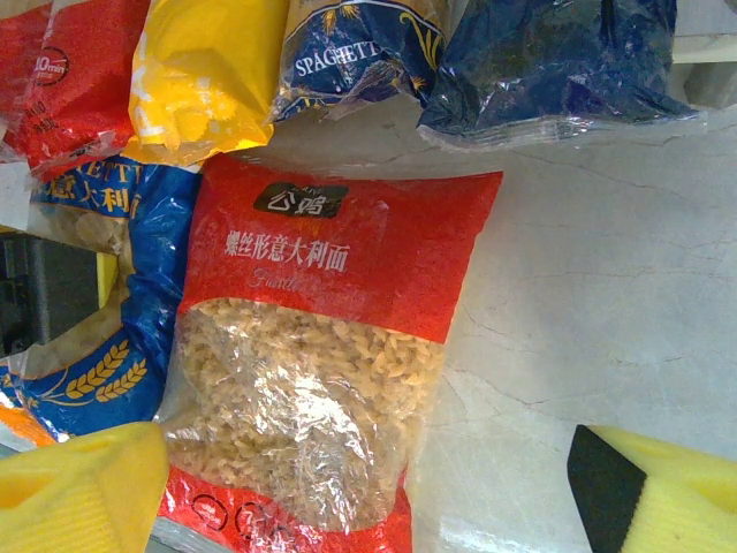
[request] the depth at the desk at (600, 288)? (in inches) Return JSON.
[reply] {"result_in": 8.3}
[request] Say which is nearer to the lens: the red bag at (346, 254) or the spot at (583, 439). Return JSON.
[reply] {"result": "spot at (583, 439)"}
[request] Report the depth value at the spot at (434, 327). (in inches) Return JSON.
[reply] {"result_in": 8.1}
